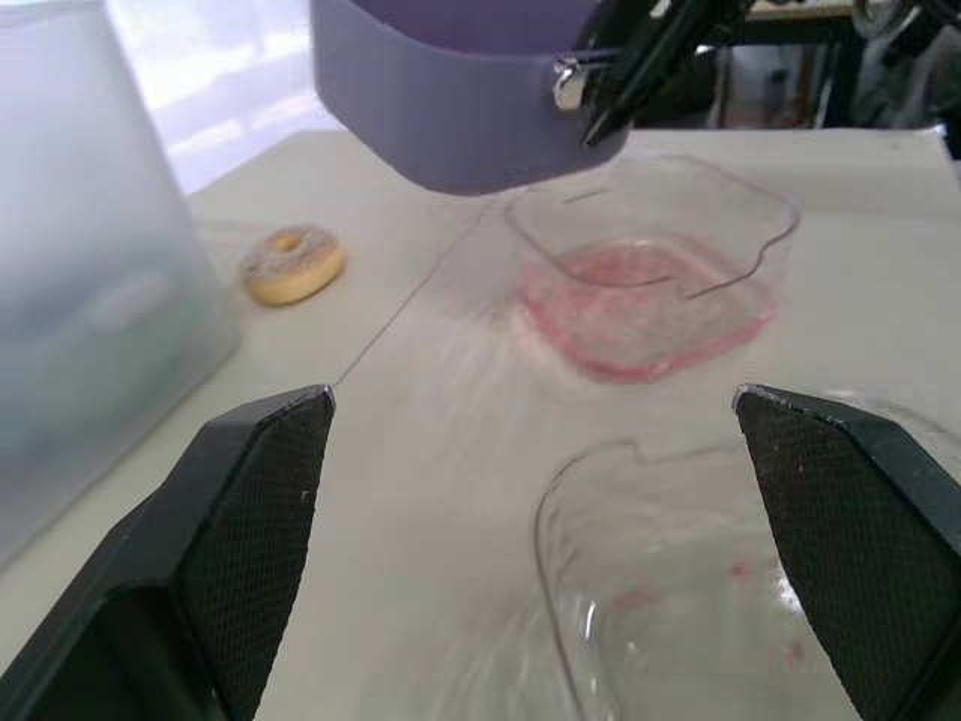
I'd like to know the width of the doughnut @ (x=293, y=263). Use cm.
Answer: 8.5 cm
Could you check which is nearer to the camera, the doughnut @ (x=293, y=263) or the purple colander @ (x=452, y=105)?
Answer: the purple colander
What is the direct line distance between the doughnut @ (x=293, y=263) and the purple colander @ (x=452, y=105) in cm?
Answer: 26.4 cm
